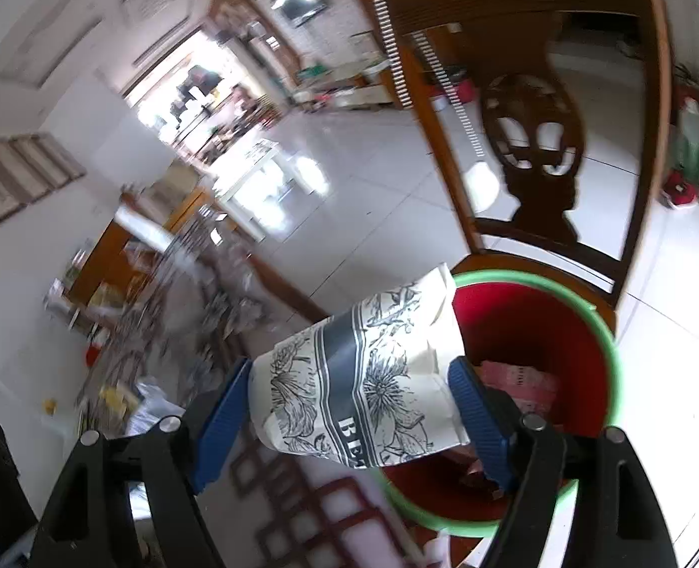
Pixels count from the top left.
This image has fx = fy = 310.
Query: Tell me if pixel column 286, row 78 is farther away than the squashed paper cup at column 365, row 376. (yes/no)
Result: yes
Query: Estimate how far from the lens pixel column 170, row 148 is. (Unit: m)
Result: 3.03 m
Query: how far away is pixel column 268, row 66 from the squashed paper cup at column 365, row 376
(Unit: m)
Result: 5.00 m
